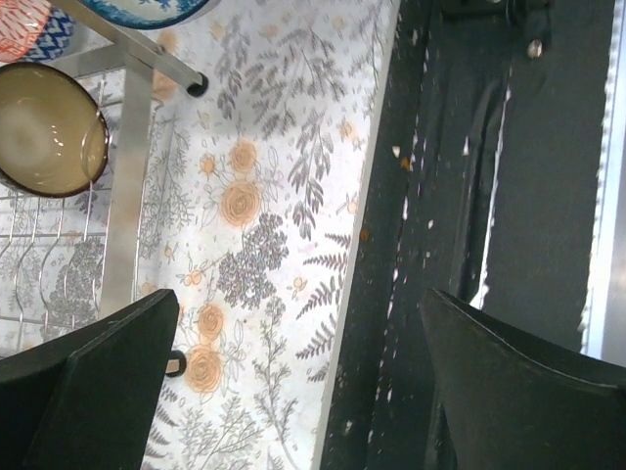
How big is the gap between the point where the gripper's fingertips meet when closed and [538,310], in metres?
0.182

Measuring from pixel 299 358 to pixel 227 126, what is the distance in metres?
0.216

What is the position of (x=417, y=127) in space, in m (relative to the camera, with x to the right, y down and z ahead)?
(0.077, -0.079, 0.312)

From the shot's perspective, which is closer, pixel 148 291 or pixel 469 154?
pixel 469 154

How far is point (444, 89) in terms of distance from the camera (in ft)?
1.010

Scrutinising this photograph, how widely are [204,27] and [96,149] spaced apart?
0.528 feet

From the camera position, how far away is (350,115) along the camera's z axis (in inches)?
13.28

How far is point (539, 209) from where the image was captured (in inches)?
10.56

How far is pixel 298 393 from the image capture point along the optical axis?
319mm

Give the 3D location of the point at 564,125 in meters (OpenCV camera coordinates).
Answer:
(0.161, -0.070, 0.269)

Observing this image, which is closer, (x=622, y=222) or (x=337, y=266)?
(x=622, y=222)

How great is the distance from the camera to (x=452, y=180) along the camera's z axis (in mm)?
295

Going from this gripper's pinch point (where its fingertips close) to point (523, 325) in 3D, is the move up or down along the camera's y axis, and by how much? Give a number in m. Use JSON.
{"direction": "down", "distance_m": 0.036}

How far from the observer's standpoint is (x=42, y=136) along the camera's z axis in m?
0.370

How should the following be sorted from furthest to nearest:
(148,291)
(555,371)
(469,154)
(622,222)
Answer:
(148,291) → (469,154) → (622,222) → (555,371)

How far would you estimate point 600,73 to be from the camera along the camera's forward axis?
0.265 m

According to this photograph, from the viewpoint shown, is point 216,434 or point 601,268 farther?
point 216,434

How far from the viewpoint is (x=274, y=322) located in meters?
0.336

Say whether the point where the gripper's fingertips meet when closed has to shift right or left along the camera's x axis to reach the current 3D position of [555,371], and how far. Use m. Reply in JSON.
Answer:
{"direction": "right", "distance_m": 0.047}

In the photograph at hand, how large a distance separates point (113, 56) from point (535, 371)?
0.401 meters

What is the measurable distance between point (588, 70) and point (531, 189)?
8.3cm

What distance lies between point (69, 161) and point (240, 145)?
16.0cm

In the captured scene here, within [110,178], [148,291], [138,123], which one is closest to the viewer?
[138,123]

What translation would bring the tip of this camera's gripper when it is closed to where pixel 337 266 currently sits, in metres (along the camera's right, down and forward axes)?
(0.023, 0.004, 0.173)

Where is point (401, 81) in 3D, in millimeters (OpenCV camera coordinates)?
(68, -119, 327)

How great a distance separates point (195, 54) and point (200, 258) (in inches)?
8.15

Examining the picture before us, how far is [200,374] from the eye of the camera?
14.09 inches
